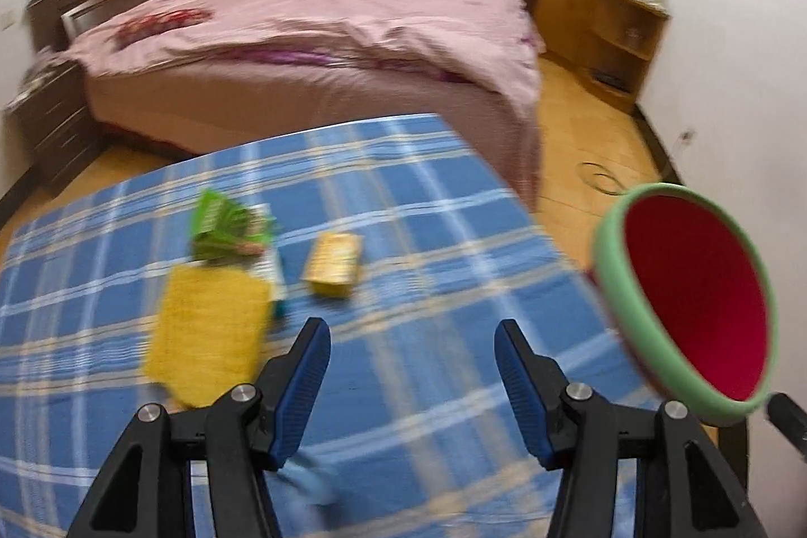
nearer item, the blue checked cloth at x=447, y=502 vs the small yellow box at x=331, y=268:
blue checked cloth
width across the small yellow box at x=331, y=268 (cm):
3
